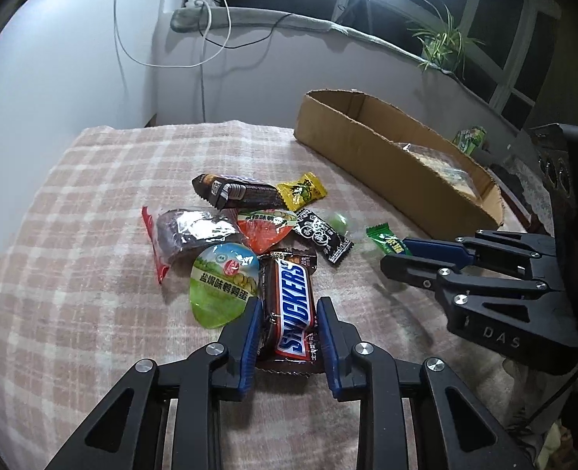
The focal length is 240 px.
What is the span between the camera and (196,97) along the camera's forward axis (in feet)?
1.882

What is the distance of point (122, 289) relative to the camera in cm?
12.2

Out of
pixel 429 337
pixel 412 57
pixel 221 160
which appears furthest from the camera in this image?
pixel 412 57

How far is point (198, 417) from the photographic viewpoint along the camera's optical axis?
0.045 m

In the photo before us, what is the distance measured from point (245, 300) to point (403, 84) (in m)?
0.819

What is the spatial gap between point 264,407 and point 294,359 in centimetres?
3.5

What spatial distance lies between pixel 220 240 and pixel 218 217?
18 millimetres

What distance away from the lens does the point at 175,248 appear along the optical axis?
12.1 cm

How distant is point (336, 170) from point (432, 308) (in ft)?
0.575

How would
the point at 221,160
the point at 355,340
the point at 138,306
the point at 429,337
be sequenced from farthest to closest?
the point at 221,160
the point at 429,337
the point at 138,306
the point at 355,340

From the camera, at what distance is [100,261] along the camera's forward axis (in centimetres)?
12.9

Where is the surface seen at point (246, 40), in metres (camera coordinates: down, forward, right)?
(-0.518, 0.471, -0.112)

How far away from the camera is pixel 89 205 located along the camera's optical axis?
157 mm

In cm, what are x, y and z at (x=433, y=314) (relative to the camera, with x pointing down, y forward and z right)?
(6.2, 15.5, 11.4)

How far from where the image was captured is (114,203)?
0.165m

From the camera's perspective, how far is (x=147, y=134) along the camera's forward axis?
0.787ft

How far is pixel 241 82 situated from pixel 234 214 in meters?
0.595

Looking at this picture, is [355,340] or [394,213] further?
[394,213]

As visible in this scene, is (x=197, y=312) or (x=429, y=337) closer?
(x=197, y=312)

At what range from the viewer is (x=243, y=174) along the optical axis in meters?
0.219

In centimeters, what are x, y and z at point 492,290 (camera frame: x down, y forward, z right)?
(2.6, 8.2, 10.0)

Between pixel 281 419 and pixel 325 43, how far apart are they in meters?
0.754
